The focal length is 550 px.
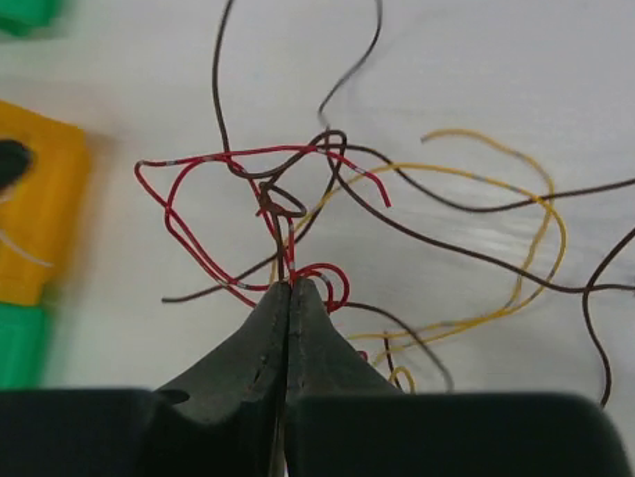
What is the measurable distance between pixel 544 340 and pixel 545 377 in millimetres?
15

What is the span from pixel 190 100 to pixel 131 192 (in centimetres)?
7.3

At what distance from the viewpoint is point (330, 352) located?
9.3 centimetres

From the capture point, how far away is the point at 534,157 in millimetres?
235

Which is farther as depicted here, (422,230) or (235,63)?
(235,63)

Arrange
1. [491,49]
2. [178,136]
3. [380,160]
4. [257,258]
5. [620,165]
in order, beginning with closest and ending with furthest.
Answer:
[620,165] → [491,49] → [380,160] → [257,258] → [178,136]

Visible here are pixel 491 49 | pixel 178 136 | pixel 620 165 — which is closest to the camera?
pixel 620 165

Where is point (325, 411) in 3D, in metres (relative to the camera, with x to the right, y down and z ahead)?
(0.000, 0.010, 0.033)

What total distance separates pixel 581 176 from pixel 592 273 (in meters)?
0.04

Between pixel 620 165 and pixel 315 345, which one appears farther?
pixel 620 165

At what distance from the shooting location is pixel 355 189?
0.28m

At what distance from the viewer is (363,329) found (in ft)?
0.88

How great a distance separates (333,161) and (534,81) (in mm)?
102

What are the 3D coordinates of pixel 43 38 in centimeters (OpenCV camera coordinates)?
(-21.5, -15.7, 42.1)

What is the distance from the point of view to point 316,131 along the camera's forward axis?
290mm

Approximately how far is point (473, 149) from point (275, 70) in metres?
0.12

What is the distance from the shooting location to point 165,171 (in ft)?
1.12

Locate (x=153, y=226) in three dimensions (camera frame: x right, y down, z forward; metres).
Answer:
(-0.103, -0.007, 0.344)

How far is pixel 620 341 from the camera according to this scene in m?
0.21

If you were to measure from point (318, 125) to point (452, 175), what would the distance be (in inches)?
3.10

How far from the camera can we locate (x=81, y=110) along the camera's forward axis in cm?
39.0

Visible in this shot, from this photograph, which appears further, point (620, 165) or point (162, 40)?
point (162, 40)

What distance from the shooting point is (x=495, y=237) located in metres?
0.24
